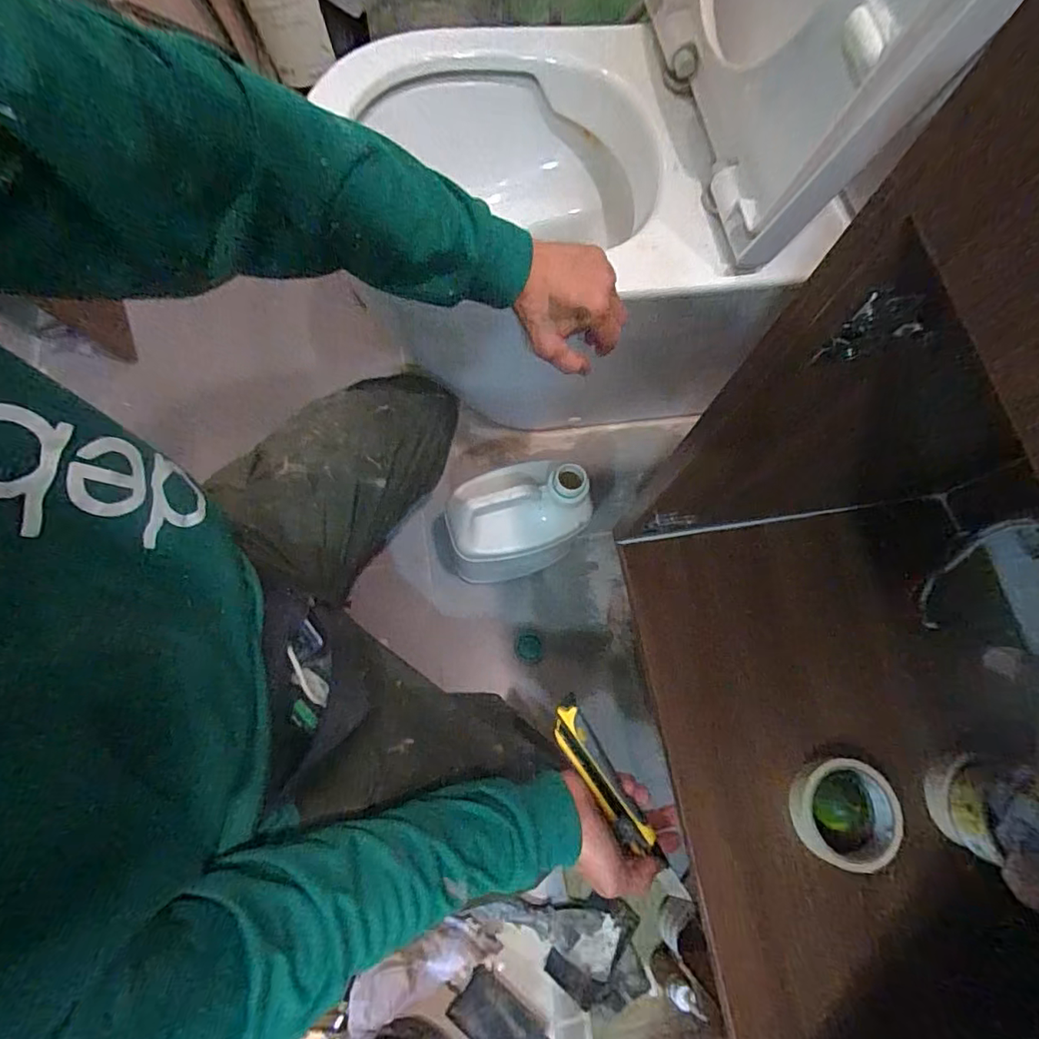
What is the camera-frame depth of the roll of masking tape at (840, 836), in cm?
52.3
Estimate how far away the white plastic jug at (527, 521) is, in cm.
74.2
